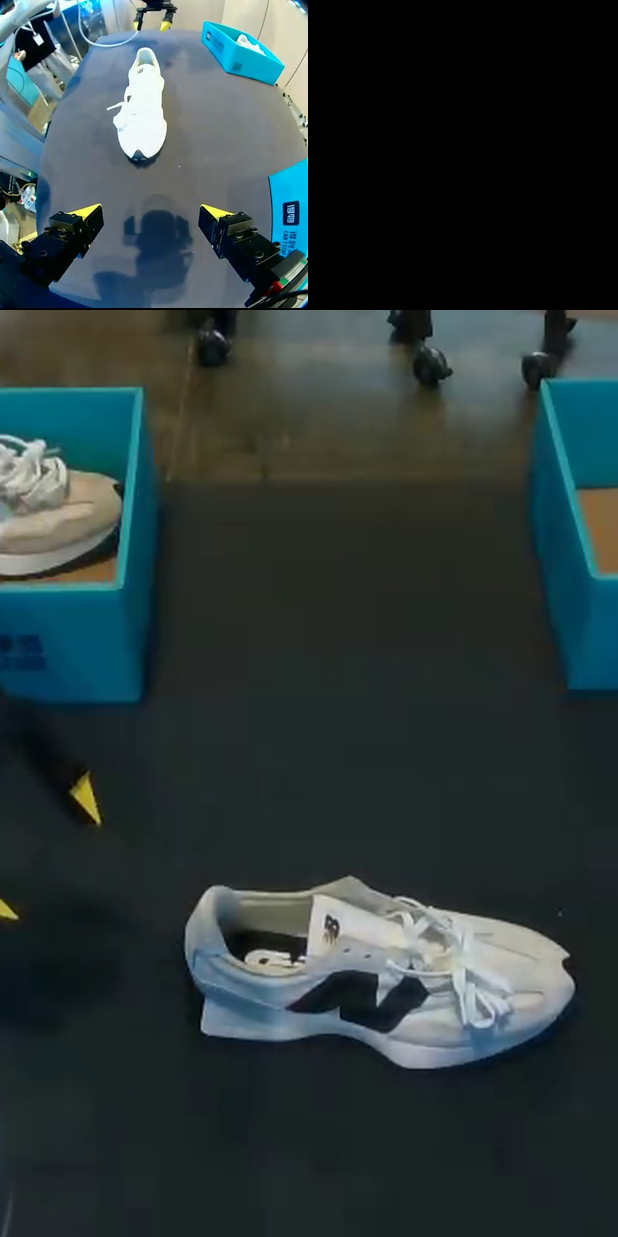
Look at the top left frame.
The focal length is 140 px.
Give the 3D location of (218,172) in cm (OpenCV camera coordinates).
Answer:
(14.5, 4.1, 27.4)

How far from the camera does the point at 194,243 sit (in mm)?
222

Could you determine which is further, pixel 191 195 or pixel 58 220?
pixel 191 195

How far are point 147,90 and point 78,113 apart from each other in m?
0.236

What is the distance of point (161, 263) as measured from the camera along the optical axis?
0.209 m

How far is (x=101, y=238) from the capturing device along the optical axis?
0.763 feet

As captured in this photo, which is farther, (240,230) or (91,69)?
(91,69)

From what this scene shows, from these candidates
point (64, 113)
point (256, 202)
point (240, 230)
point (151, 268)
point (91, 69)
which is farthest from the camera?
point (91, 69)

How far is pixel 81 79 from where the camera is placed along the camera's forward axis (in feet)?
1.393

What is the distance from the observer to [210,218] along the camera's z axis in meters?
0.089

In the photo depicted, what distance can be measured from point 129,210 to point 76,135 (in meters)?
0.245

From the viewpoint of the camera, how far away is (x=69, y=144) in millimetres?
318

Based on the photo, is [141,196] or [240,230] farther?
[141,196]

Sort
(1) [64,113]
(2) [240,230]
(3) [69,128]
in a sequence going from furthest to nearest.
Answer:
(1) [64,113]
(3) [69,128]
(2) [240,230]

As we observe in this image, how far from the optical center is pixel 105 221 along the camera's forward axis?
0.810 feet

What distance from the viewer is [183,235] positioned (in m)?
0.231

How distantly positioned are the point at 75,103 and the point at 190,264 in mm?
553

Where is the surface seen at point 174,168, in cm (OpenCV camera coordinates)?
(4.4, 3.0, 28.3)

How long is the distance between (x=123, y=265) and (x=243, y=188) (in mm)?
316

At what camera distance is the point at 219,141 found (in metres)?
0.301

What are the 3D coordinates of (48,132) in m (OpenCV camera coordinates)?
(-0.342, -0.074, 0.341)

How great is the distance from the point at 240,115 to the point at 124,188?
0.374 meters

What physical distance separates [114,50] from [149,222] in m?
0.717
